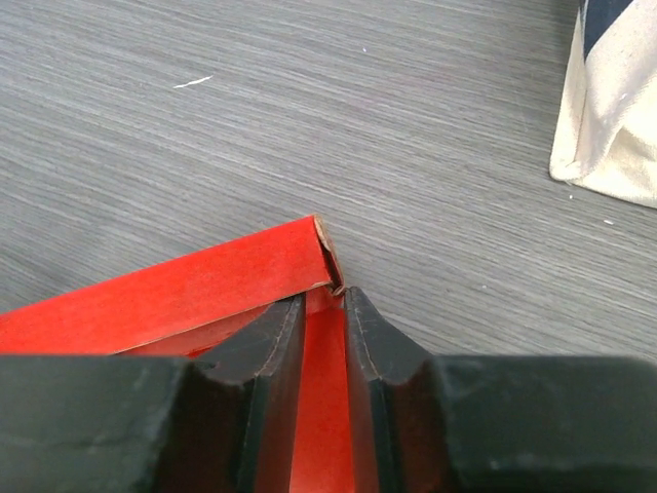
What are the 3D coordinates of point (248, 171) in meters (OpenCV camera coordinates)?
(-0.046, -0.043, 0.230)

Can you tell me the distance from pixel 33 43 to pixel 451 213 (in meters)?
0.310

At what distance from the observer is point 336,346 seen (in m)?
0.174

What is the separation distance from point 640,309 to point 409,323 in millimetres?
108

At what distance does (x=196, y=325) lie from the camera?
0.121 m

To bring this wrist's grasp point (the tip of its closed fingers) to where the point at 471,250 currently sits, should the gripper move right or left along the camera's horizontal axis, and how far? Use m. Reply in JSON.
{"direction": "right", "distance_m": 0.074}

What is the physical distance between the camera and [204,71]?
260 mm

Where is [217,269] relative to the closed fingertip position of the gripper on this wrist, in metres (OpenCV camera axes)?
(-0.033, -0.010, -0.020)

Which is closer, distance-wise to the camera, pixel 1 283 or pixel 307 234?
pixel 307 234

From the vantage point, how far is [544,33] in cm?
25.1

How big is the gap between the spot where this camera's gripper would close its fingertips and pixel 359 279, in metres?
0.056

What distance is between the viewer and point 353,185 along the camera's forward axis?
0.727ft

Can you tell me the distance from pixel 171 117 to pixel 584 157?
0.770 ft

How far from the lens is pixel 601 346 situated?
0.182m

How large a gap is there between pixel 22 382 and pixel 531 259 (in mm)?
208

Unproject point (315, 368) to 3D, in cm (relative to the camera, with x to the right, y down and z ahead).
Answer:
(-0.6, 5.2, 17.0)

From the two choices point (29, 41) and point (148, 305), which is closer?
point (148, 305)

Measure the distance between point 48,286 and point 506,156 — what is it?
0.258 m

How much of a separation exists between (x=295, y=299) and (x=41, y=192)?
0.651ft

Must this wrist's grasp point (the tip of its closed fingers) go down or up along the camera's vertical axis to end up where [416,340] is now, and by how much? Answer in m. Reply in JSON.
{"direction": "down", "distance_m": 0.026}

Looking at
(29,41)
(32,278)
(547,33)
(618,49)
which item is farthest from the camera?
(29,41)

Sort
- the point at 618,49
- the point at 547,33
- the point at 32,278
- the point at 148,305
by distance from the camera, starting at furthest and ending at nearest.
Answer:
the point at 547,33 > the point at 32,278 > the point at 618,49 > the point at 148,305

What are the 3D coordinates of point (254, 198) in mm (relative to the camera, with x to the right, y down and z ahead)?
(-42, -26, 223)

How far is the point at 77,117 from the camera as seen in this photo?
0.255m

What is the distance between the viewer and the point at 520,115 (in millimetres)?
230

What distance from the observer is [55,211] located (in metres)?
0.230

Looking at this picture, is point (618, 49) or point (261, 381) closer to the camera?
point (261, 381)
